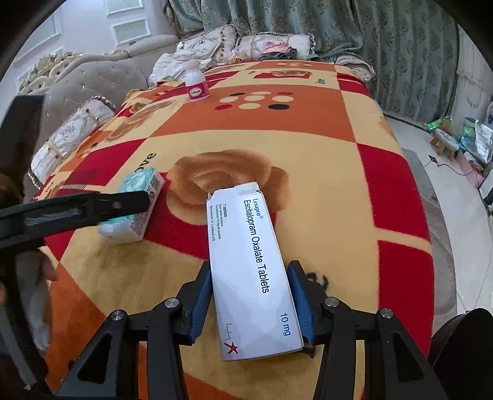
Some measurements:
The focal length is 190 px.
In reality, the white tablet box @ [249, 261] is 4.0 centimetres wide.
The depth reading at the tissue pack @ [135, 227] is 14.1 centimetres.
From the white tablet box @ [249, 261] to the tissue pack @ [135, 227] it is 10.4 centimetres.
